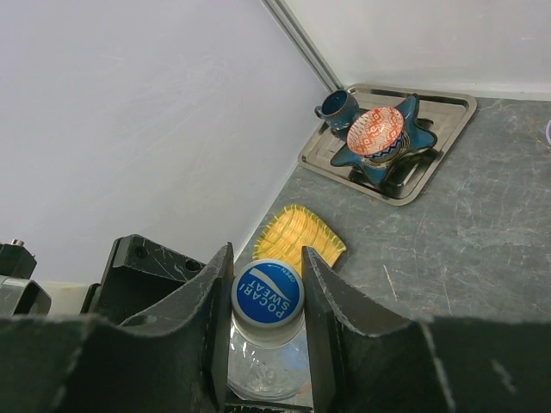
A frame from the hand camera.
### If the arm reached for the image centre instead of the metal tray at (444, 112), which way would it need to shift to reach the metal tray at (444, 112), left or right?
right

### Which vertical edge of the picture, right or left, is furthest from the metal tray at (444, 112)?
left

